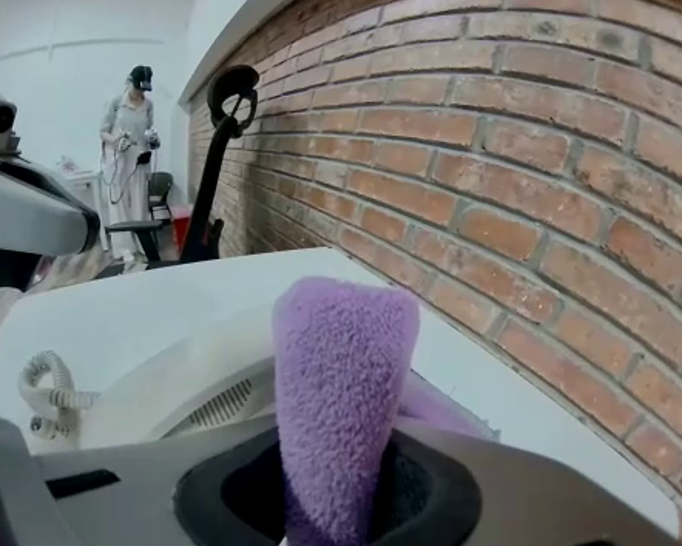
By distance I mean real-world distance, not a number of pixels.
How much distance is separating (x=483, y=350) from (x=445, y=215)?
20.9 cm

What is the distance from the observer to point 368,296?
6.7 cm

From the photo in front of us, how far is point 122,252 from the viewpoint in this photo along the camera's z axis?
61.83 inches

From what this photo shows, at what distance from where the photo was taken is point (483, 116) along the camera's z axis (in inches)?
10.35

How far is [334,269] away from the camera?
1.462ft

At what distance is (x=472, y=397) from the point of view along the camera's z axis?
224 millimetres

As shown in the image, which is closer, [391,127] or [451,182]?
[451,182]

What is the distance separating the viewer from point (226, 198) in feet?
3.724

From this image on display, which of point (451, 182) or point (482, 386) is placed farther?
point (451, 182)

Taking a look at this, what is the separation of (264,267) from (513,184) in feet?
1.290

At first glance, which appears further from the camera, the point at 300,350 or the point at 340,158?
the point at 340,158

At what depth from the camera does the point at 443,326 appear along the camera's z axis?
0.342 metres

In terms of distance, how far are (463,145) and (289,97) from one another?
1.792 ft

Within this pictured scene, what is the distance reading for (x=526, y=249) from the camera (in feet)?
0.833

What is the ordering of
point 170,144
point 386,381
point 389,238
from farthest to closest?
1. point 170,144
2. point 389,238
3. point 386,381

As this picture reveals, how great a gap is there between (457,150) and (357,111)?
0.231 metres

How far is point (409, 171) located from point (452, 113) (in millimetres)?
112

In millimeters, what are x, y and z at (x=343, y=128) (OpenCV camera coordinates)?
(6, -306, 459)

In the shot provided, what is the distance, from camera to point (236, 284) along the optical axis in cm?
32.9

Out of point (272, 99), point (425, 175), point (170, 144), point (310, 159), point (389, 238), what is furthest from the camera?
point (170, 144)

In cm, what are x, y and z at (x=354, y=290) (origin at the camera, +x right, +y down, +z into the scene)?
(0.4, 0.5, 6.9)

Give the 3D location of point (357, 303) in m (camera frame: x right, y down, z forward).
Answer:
(0.005, 0.008, 0.065)

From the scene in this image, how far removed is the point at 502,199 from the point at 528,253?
0.077 meters
